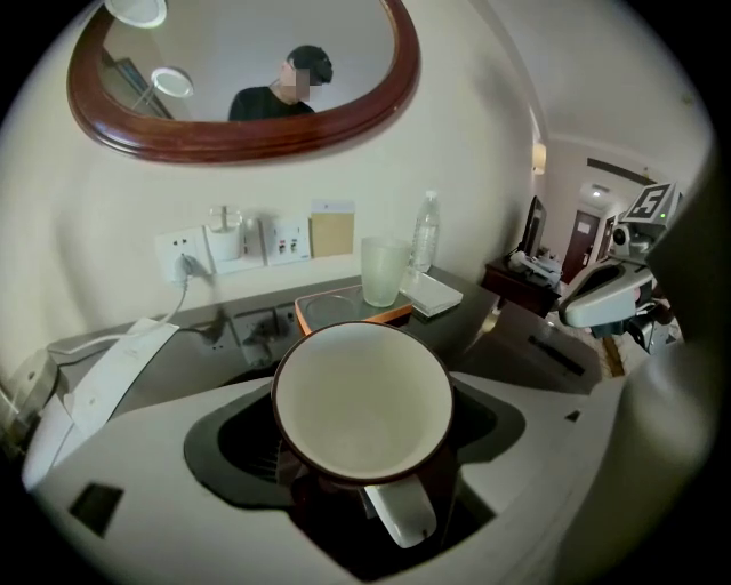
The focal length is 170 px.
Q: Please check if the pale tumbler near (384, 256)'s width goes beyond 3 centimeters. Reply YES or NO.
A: YES
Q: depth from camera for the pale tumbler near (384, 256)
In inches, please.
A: about 9.1 inches
